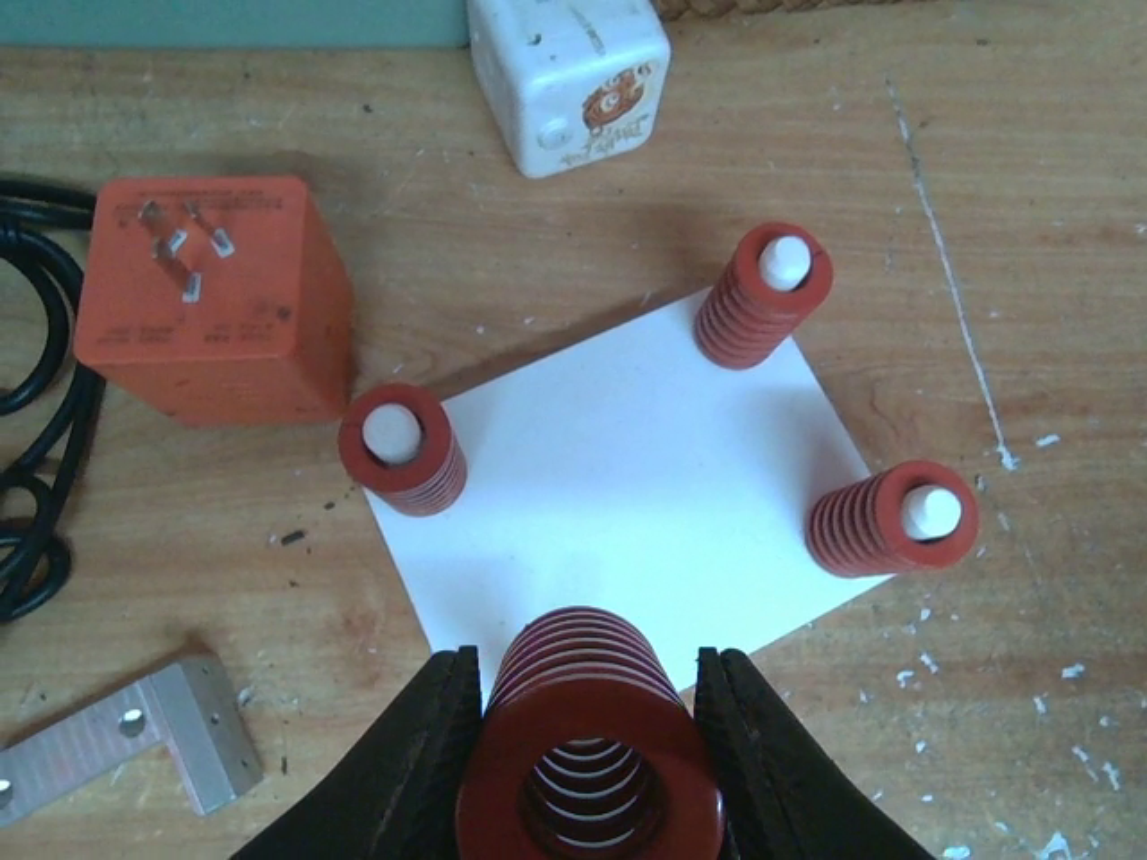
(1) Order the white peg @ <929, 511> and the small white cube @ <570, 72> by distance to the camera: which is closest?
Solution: The white peg is closest.
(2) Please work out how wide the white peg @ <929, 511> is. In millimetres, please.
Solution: Approximately 15mm.
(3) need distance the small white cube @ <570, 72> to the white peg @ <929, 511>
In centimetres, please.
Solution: They're about 17.4cm apart.
